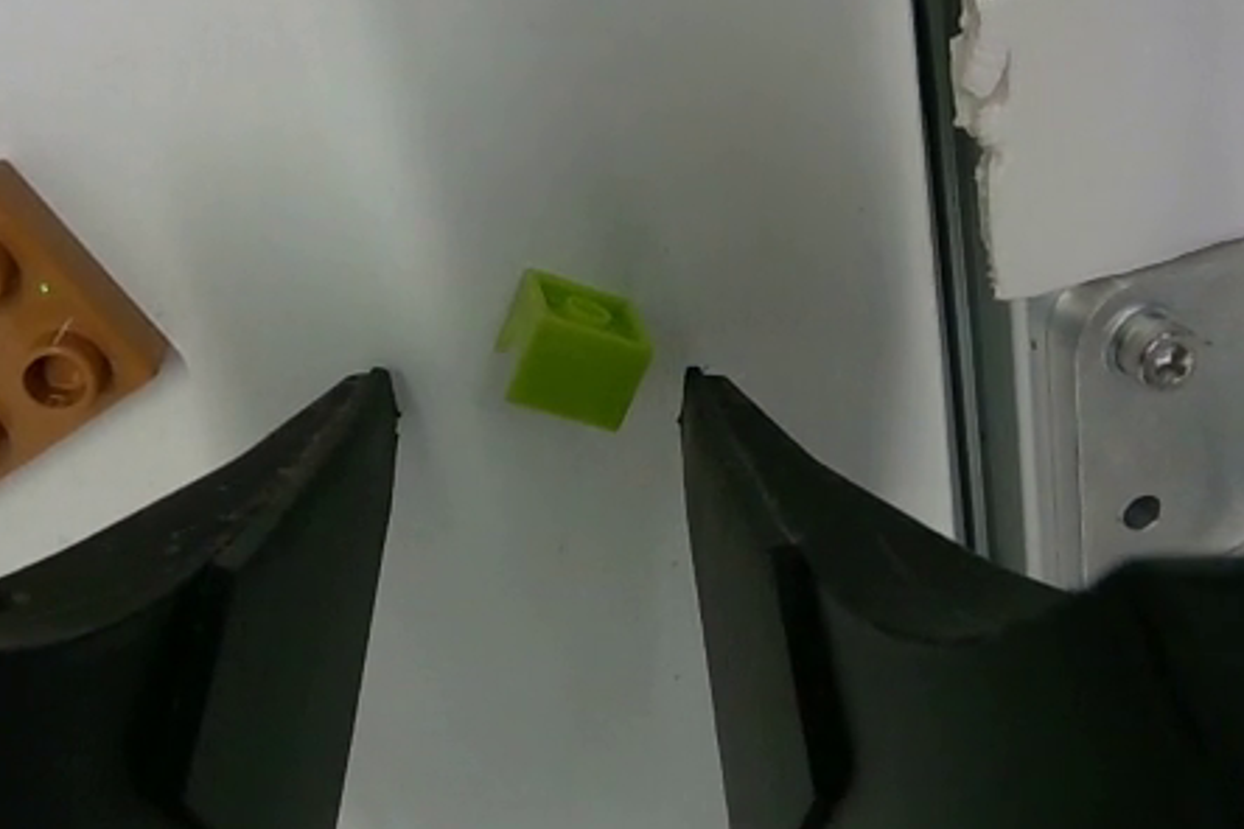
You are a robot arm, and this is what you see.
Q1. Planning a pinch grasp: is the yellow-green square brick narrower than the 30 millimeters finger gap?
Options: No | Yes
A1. Yes

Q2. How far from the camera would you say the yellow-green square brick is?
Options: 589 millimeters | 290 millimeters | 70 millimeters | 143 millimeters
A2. 143 millimeters

